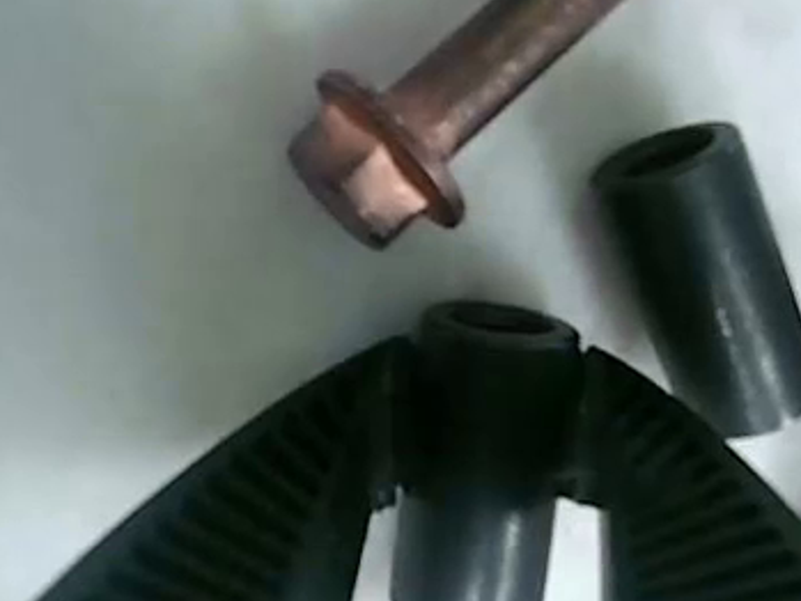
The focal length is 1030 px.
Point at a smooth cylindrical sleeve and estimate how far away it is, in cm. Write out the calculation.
Pixel: (490, 455)
Edge pixels: (397, 462), (559, 483)
Span in pixels = √((559 - 397)² + (483 - 462)²) = 163 px
Real span ≈ 1.9 cm
Distance from the camera = focal length · real span / span in pixels = 1030 · 1.9 / 163 = 12.0 cm
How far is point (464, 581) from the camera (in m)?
0.122
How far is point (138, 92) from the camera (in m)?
0.112
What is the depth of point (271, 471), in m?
0.104
